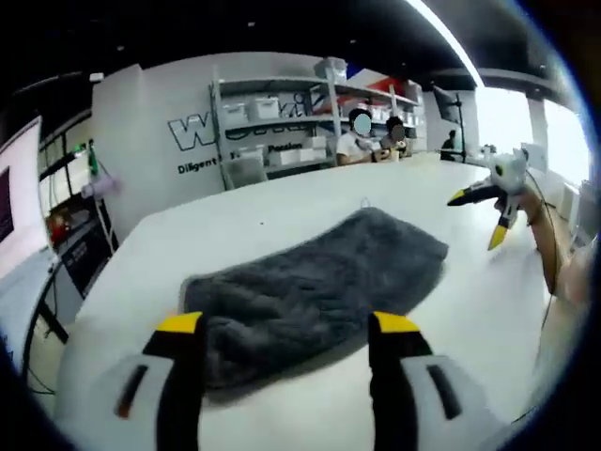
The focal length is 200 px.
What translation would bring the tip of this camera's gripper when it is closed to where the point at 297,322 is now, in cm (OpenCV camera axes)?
(0.4, 3.6, 3.5)

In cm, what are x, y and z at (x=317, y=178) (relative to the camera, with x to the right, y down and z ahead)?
(11.0, -22.4, 93.1)

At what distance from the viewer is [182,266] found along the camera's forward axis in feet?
1.108

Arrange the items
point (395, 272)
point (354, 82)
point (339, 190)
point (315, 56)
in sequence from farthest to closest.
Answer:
1. point (354, 82)
2. point (315, 56)
3. point (339, 190)
4. point (395, 272)

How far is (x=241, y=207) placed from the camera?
0.657 meters

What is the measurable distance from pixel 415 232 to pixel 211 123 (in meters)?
2.642

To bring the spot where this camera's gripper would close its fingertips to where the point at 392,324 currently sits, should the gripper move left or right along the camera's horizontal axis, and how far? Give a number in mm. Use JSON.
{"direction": "right", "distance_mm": 51}

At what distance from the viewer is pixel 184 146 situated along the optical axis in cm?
206.4

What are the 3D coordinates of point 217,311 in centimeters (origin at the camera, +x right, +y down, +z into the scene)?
(-8.2, 9.0, 18.1)

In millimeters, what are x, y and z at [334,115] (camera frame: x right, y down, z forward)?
(522, -1451, 2266)

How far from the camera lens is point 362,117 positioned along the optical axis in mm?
1551

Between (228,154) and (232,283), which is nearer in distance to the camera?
(232,283)

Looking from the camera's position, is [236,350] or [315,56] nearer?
[236,350]

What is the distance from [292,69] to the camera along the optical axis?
2402 mm

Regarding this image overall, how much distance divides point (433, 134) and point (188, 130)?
228.13 inches

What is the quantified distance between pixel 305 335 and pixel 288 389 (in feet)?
0.184

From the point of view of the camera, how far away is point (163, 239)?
488 mm

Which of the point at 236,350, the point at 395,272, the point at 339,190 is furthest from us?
the point at 339,190

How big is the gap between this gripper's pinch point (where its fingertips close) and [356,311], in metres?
0.074

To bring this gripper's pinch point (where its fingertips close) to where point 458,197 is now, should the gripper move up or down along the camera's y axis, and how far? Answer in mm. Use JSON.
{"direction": "up", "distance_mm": 107}

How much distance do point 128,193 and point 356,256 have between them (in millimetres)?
2639

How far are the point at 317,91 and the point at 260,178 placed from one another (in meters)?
2.252

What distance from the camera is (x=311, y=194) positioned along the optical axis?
2.207 feet

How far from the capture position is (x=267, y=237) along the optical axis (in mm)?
411

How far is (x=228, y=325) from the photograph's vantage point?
0.488 ft

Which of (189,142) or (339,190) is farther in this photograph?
(189,142)

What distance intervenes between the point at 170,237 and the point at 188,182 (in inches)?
82.05
